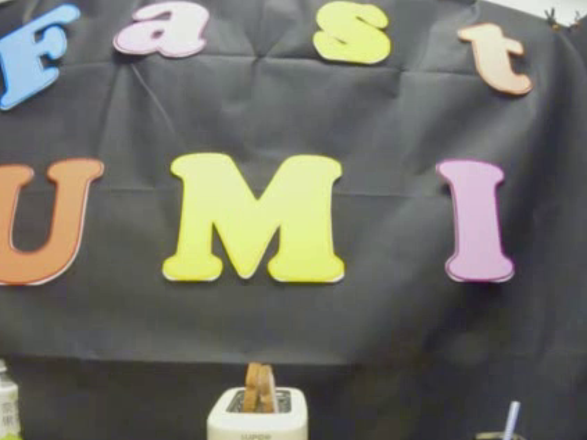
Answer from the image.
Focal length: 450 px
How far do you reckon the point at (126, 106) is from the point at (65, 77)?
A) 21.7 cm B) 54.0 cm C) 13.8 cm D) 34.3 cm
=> A)
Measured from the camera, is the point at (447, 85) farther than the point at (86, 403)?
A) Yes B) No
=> A)
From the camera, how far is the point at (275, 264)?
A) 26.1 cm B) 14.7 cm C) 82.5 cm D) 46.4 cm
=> C)
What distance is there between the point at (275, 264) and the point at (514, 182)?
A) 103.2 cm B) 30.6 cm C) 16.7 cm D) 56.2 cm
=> D)
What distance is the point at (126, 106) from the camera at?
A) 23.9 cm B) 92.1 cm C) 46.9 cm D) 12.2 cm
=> B)
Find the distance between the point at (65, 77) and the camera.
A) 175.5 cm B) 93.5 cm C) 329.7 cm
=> B)
